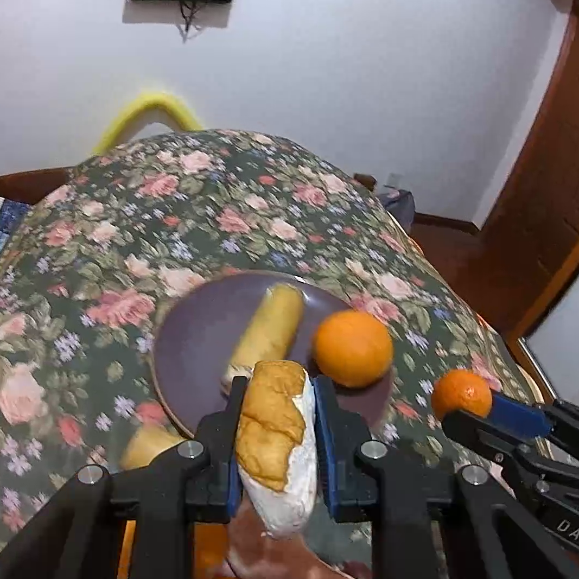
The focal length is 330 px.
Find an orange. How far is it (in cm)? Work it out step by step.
Position in the image: (354, 349)
Edges: (335, 313), (370, 383)
Apparent size = √((370 − 335)² + (383 − 313)²) = 78 px
True size ≈ 6.2 cm
Depth = focal length × true size / apparent size = 330 × 6.2 / 78 = 26.2 cm
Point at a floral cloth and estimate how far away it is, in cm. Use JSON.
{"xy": [22, 381], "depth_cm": 18.3}
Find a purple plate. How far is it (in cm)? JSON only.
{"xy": [197, 337], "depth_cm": 26.9}
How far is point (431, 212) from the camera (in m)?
1.98
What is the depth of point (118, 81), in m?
0.99
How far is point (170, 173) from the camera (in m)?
0.49
